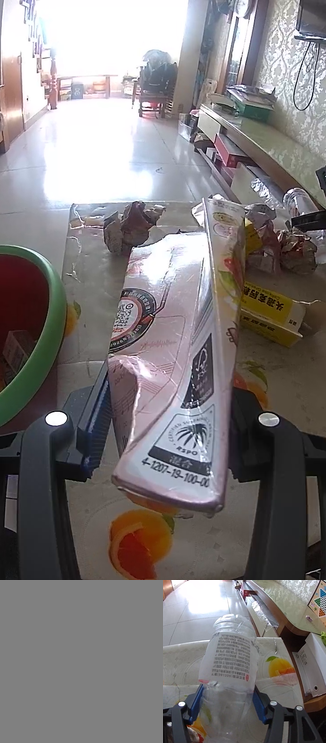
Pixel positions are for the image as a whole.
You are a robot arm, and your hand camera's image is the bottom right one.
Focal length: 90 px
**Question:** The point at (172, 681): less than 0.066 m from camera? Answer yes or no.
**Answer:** No.

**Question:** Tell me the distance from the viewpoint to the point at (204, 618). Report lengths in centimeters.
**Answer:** 83.6 cm.

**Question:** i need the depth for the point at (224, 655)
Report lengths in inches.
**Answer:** 3.4 in.

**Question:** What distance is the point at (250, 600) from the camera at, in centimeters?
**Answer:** 71.9 cm.

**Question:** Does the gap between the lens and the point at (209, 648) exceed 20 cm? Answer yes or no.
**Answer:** No.

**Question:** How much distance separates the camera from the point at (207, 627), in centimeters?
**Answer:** 77.7 cm.

